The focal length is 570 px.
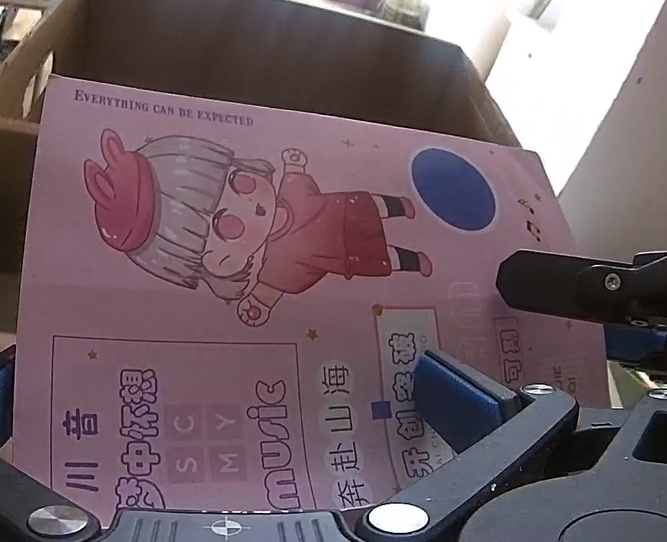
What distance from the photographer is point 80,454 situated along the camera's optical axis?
0.114 metres

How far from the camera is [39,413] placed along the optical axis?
0.113 meters

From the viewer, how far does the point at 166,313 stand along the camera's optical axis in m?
0.136

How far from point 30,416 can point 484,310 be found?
0.133 m

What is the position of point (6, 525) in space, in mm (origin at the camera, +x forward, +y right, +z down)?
(58, -39, 33)

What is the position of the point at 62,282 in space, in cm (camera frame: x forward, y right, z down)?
(12.6, -6.4, 0.3)

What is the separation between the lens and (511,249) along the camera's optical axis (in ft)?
0.631

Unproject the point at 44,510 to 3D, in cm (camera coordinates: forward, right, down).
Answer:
(6.2, -3.5, 3.1)

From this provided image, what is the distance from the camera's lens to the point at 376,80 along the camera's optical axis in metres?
0.522

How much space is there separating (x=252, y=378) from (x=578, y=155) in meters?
0.873

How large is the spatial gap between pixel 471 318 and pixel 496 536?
117 millimetres

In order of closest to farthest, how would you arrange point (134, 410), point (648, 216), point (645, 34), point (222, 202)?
point (134, 410) < point (222, 202) < point (645, 34) < point (648, 216)

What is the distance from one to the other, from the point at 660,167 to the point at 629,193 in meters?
0.071

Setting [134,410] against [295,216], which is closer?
[134,410]

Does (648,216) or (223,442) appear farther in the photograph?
(648,216)

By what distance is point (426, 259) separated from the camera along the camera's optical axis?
0.176 metres

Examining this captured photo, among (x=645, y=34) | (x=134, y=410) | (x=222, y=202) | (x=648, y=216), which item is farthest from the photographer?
(x=648, y=216)

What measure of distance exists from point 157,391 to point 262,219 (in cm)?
5.5

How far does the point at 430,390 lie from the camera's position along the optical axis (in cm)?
14.4

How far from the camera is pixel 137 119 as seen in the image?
149 mm

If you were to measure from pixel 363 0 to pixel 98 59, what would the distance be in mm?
1944

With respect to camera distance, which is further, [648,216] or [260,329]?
[648,216]

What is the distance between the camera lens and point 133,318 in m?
0.132
